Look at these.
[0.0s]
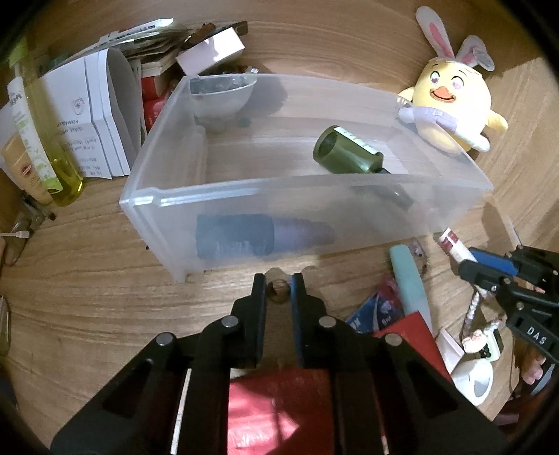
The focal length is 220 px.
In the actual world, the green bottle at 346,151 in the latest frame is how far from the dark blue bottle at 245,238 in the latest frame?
Around 4.4 inches.
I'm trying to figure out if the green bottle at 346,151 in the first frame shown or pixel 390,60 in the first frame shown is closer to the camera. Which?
The green bottle at 346,151 in the first frame shown is closer.
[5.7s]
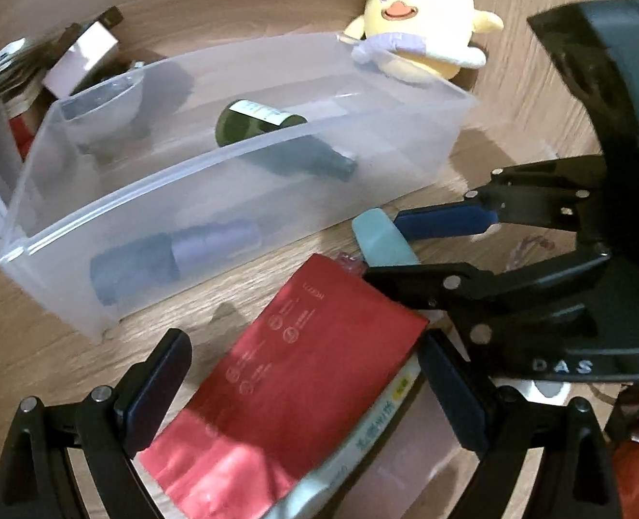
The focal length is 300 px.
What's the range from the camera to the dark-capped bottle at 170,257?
Depth: 4.6 inches.
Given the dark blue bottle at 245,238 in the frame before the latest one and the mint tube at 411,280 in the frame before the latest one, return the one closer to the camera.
The dark blue bottle is nearer the lens.
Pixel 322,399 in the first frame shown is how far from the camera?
About 2.8 inches from the camera.
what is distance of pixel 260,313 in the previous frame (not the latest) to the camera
It's about 3.3 inches away.
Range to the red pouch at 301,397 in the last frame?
Somewhere near 3.8 inches.
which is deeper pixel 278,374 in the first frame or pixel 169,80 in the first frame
Farther: pixel 169,80 in the first frame
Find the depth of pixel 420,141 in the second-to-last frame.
Its depth is about 7.7 inches.
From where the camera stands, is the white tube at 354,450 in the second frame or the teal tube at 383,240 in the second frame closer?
The white tube, I think.
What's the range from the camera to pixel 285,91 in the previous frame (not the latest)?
7.2 inches from the camera.
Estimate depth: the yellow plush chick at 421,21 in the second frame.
Somewhere near 9.2 inches.
